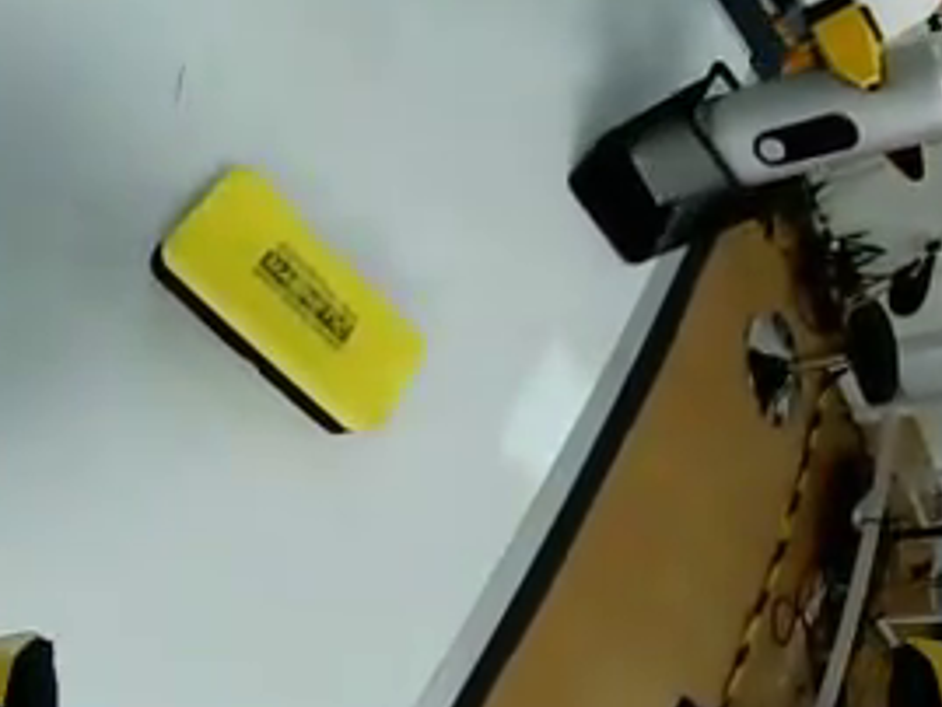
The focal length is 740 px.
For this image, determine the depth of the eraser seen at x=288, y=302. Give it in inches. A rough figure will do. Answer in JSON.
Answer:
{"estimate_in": 11}
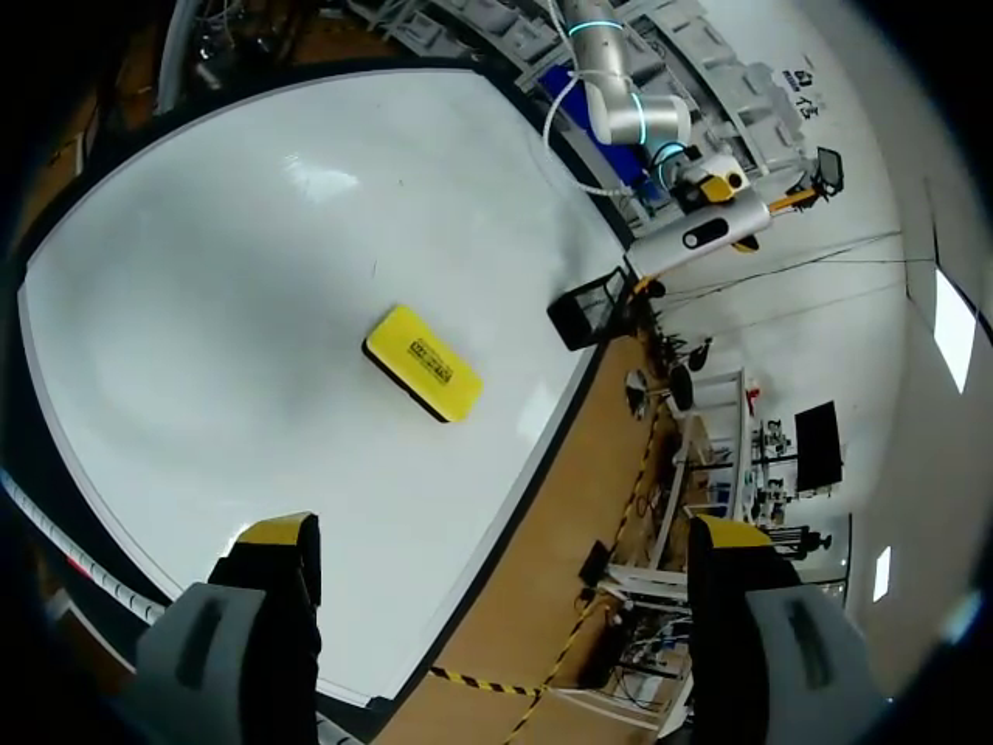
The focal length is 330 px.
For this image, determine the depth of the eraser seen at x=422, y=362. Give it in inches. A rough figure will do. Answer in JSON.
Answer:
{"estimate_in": 11}
